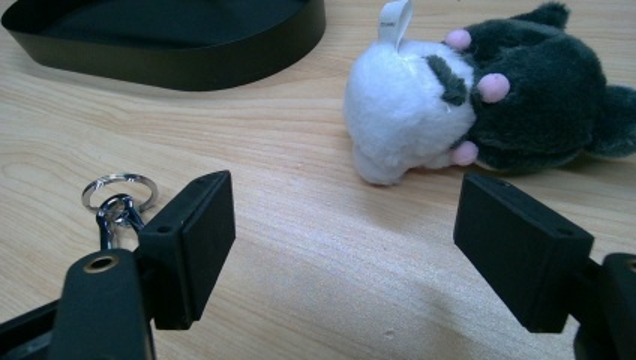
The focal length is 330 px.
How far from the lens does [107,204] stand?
0.500ft

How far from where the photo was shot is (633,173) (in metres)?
0.135

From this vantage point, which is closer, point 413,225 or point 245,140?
point 413,225

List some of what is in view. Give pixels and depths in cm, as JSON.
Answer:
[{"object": "white fabric tag", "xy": [395, 21], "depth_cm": 11.9}]

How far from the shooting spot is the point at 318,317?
0.383ft

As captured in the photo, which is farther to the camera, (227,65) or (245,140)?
(227,65)

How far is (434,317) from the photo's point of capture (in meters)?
0.112

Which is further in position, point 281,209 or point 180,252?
point 281,209

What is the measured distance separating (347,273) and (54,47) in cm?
28.0

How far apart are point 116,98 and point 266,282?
7.28 inches

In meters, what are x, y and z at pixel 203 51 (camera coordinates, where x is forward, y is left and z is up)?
(0.193, 0.067, 0.077)

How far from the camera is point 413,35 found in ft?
0.746

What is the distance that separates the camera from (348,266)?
127 mm

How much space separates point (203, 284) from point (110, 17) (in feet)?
1.160

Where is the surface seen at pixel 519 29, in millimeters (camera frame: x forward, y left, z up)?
(120, -75, 56)

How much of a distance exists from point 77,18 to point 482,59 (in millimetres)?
384

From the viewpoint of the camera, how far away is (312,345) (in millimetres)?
111

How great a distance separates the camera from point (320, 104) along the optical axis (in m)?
0.192
